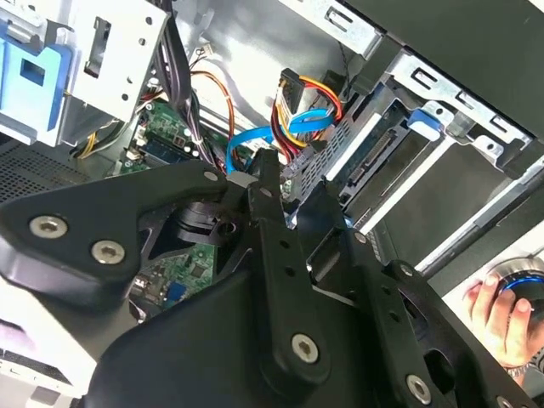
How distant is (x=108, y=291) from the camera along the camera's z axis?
6.3cm

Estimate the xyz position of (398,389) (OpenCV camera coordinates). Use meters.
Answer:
(0.024, 0.035, 0.063)

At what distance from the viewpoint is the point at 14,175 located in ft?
0.958

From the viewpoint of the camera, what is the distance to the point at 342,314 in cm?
8.6

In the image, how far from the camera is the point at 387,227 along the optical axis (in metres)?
0.306

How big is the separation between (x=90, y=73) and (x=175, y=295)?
13.54 inches

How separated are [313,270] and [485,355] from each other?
0.187 ft

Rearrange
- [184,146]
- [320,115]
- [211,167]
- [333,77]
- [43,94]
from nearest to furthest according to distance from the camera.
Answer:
[211,167] → [43,94] → [320,115] → [333,77] → [184,146]

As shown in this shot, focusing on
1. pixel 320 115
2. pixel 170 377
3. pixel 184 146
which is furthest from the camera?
pixel 184 146

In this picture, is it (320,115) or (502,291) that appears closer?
(320,115)

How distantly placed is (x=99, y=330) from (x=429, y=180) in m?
0.274

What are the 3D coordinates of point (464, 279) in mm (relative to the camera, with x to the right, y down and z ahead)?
(119, 47, 205)

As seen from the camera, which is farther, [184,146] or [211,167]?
[184,146]

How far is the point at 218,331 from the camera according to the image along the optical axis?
6.5cm

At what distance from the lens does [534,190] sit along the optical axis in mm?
172

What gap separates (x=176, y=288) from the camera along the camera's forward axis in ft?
1.494

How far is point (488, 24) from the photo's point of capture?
134 millimetres

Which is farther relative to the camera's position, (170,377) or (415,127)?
(415,127)

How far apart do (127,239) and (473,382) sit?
0.088 meters

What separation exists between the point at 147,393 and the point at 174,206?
0.053 metres

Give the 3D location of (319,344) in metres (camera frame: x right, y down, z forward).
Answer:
(0.009, 0.027, 0.065)

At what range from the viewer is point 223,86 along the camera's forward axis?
306 millimetres
